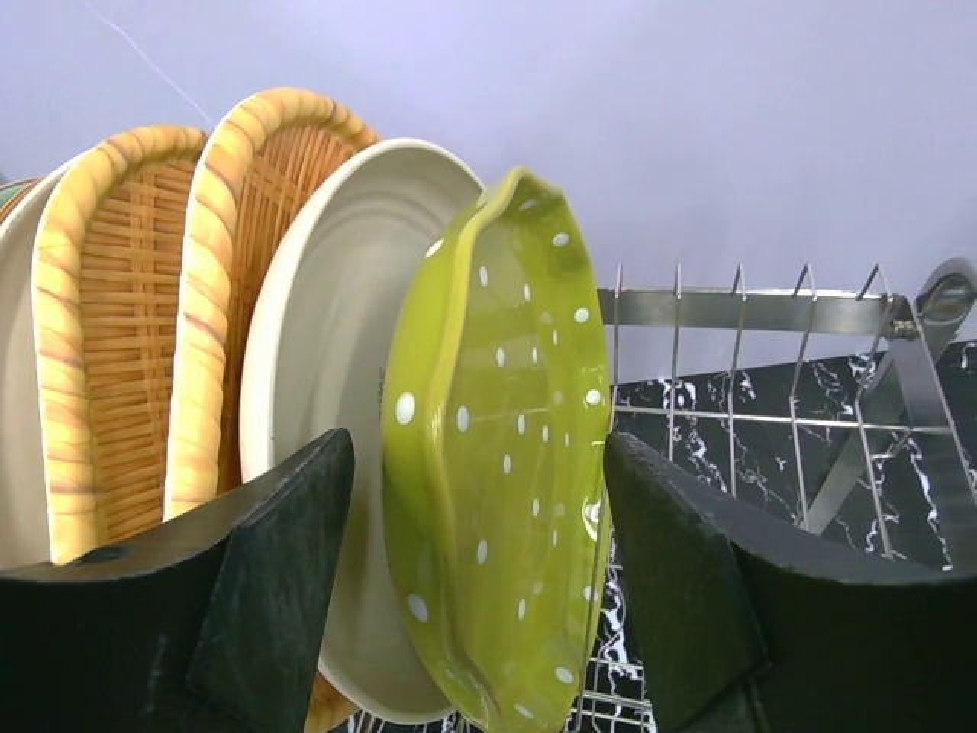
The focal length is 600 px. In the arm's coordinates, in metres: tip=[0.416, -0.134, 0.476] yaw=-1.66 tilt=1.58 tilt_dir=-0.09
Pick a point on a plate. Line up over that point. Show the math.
Plate: at (496, 403)
Going straight down, the gripper lands at: (519, 565)
Error right in the image ≈ -0.002 m
Error up in the image ≈ 0.040 m
Image right, in the arm's axes = (cos(yaw), sin(yaw)) = (cos(-1.66), sin(-1.66)) = (-0.089, -0.996)
Image up, in the arm's axes = (-sin(yaw), cos(yaw)) = (0.996, -0.089)
Move = error right · image right + error up · image up = -0.002 · (-0.089, -0.996) + 0.040 · (0.996, -0.089) = (0.040, -0.002) m
Goal = tip + move = (0.416, -0.134) + (0.040, -0.002) = (0.456, -0.136) m
Length of the move = √(0.040² + (-0.002)²) = 0.040 m
Already lined up (within 0.02 m)? 0.040 ≥ 0.02, so no
